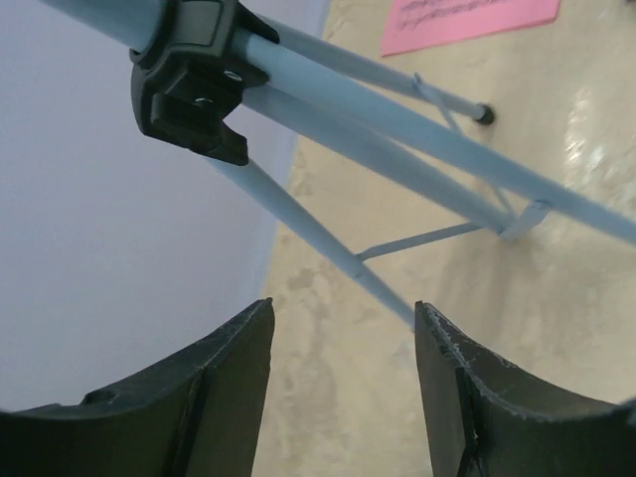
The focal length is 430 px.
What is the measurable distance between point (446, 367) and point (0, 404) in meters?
0.52

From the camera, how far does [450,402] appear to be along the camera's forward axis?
0.09m

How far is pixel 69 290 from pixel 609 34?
0.58 m

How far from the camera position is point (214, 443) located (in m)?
0.09

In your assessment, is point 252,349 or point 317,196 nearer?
point 252,349

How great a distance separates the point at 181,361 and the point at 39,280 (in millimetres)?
453

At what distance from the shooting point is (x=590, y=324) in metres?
0.30

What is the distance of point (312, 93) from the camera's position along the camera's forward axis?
14.7 centimetres

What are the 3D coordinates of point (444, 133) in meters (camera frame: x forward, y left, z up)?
(0.172, -0.052, 0.043)

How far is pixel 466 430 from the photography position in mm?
75

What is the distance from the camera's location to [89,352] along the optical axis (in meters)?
0.51

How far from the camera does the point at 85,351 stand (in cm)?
50.5

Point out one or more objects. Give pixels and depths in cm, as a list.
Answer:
- tripod leg (455, 149): 17.5 cm

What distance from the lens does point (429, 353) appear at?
113mm

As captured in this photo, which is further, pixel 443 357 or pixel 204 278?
pixel 204 278

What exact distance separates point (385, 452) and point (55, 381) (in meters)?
0.36

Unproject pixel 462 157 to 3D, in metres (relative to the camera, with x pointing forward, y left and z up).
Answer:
(0.178, -0.062, 0.035)

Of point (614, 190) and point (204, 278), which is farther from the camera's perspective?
point (204, 278)
